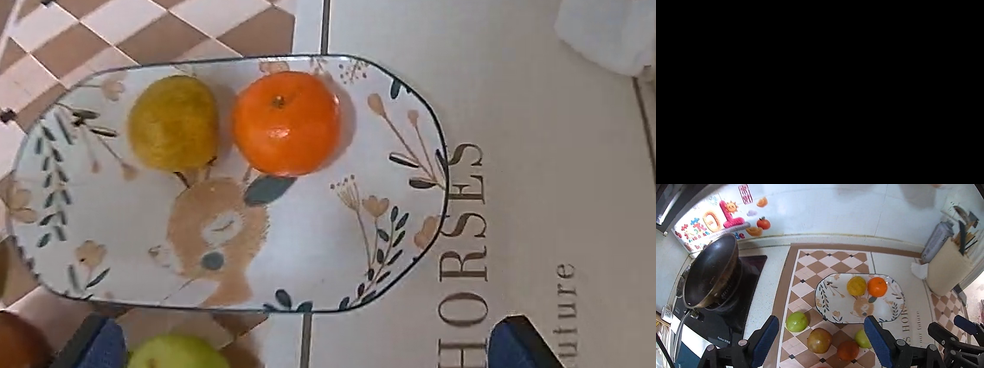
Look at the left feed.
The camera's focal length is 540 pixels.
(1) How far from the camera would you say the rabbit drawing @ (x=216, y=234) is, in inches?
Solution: 12.2 in
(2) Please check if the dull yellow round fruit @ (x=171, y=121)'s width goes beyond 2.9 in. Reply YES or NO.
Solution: NO
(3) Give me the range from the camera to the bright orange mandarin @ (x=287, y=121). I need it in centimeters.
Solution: 28.1 cm
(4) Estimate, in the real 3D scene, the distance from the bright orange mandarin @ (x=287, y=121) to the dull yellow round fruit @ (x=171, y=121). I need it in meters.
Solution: 0.063 m
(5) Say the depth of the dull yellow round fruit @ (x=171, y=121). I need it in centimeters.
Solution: 28.5 cm
